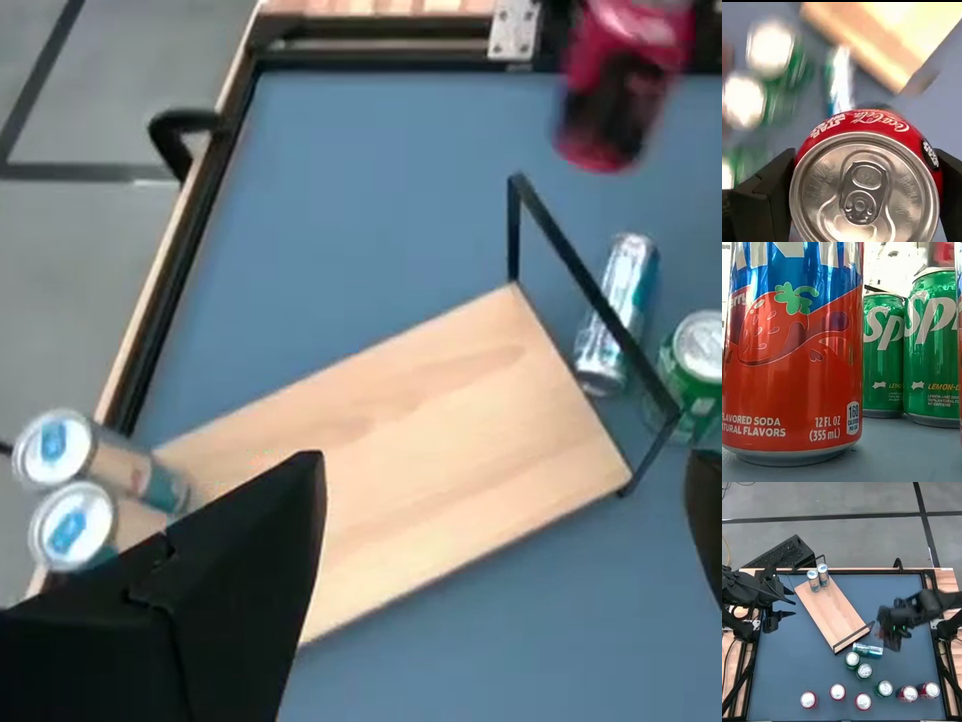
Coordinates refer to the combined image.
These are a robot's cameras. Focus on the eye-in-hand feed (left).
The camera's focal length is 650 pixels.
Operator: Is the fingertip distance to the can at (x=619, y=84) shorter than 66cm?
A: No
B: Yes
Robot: B
